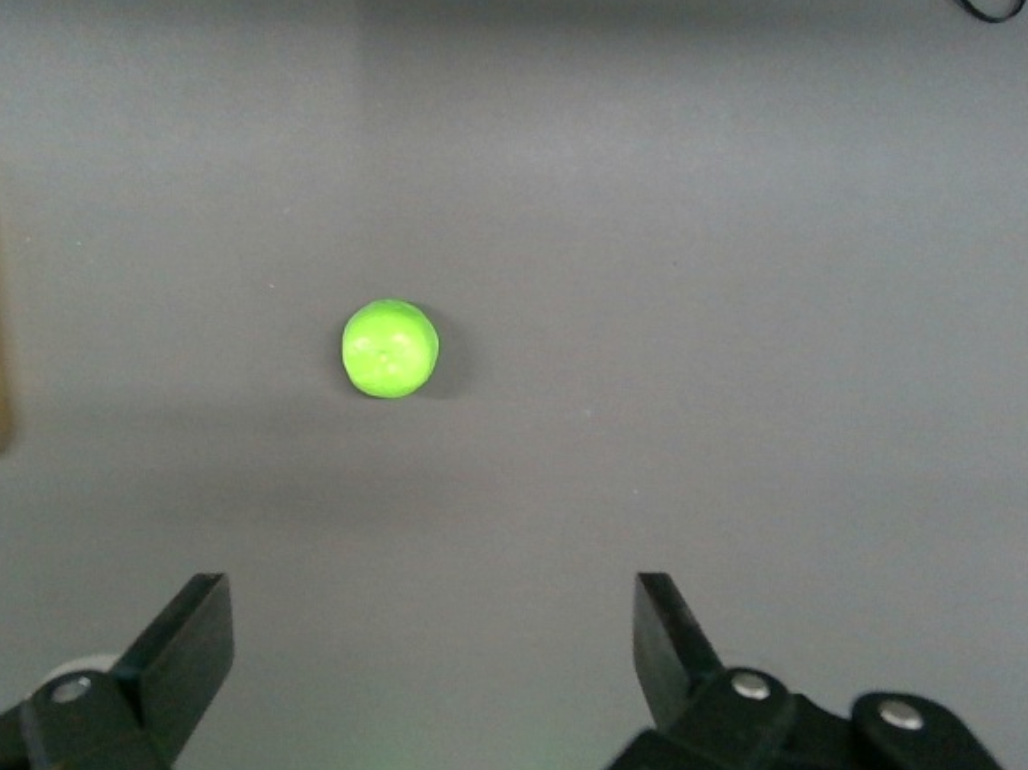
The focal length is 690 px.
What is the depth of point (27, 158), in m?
0.554
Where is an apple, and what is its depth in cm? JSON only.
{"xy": [391, 348], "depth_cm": 50.8}
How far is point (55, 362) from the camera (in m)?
0.587
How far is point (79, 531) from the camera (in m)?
0.617
